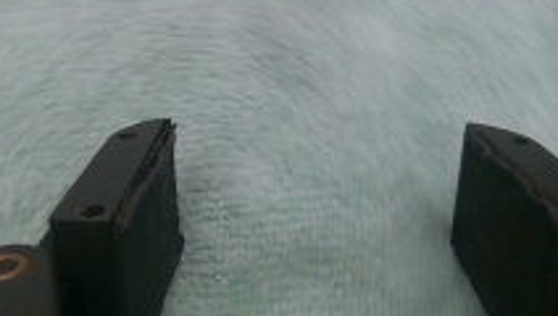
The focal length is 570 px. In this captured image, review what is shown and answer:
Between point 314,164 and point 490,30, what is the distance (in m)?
0.060

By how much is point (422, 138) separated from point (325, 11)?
0.142 ft

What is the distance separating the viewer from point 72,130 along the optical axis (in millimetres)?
108

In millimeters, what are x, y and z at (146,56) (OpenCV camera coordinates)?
(-29, -22, 127)

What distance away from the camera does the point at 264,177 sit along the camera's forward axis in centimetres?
11.5

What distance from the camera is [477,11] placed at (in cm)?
14.3

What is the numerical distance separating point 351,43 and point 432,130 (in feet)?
0.105

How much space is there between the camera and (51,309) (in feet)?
0.203

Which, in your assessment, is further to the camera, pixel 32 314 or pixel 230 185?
pixel 230 185

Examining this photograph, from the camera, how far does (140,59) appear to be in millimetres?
126

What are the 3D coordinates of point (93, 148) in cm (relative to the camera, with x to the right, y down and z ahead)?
(-3.3, -0.2, 10.3)

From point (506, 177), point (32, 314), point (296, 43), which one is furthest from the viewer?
point (296, 43)

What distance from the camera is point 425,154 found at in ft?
0.366

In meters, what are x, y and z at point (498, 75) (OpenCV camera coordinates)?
(0.049, -0.019, 0.128)

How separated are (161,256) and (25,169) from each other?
3.6cm

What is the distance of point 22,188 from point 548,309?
86 mm

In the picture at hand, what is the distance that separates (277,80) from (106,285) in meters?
0.068

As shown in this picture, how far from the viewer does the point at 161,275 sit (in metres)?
0.086

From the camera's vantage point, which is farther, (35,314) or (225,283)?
(225,283)

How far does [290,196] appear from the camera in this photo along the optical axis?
0.363 feet

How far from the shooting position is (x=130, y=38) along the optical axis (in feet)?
0.422

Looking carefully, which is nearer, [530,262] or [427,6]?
[530,262]

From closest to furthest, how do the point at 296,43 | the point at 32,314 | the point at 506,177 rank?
the point at 32,314, the point at 506,177, the point at 296,43
